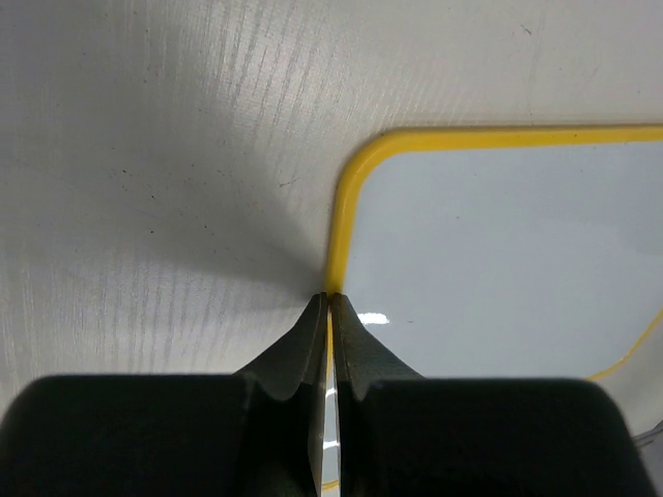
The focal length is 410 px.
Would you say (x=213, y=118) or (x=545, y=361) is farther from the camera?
(x=545, y=361)

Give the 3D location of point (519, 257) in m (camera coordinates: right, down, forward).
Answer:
(0.086, 0.001, 0.189)

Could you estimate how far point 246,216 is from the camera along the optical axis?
119 mm

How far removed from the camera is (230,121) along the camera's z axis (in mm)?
103

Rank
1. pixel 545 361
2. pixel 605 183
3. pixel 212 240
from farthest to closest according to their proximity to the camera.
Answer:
pixel 545 361
pixel 605 183
pixel 212 240

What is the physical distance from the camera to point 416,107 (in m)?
0.122

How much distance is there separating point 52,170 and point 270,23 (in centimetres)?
6.1

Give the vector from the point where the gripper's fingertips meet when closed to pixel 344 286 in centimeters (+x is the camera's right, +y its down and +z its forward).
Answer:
(0.5, -0.6, 0.2)

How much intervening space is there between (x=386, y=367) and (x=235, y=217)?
0.063 meters

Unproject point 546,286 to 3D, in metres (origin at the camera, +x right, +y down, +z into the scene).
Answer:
(0.114, 0.017, 0.216)

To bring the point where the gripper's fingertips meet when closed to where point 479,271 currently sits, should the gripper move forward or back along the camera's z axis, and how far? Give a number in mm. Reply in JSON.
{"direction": "forward", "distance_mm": 33}

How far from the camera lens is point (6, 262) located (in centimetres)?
10.0

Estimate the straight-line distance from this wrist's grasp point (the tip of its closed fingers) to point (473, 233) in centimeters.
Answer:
6.6

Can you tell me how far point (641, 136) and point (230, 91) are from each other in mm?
175

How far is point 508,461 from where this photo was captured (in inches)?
1.15

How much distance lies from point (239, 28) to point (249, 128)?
2.3 cm

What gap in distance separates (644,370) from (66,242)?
18.46 inches

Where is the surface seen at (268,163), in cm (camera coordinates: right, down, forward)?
(-1.8, -2.5, 11.3)

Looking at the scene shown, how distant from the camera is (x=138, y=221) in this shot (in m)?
0.107

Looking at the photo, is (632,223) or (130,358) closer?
(130,358)

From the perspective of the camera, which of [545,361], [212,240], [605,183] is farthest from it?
[545,361]

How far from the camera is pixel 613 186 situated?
187 mm

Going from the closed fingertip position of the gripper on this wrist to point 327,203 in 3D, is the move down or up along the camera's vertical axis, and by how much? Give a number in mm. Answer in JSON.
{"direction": "up", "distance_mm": 33}

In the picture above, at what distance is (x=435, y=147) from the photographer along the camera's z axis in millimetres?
132

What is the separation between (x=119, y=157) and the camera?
0.317ft
